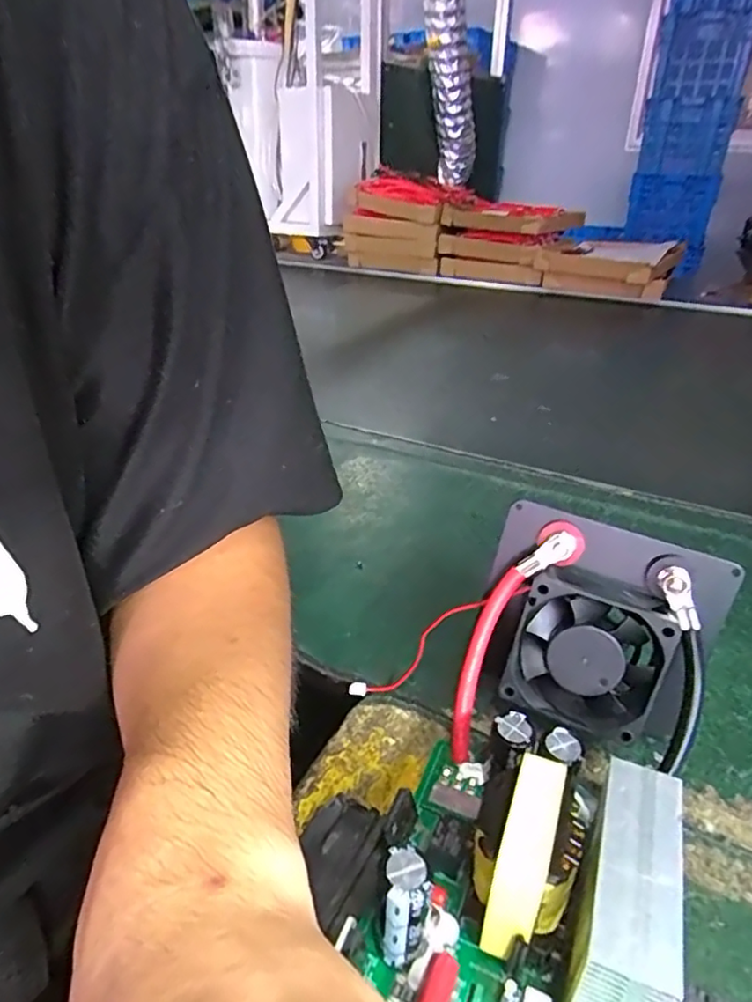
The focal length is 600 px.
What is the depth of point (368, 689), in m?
0.288
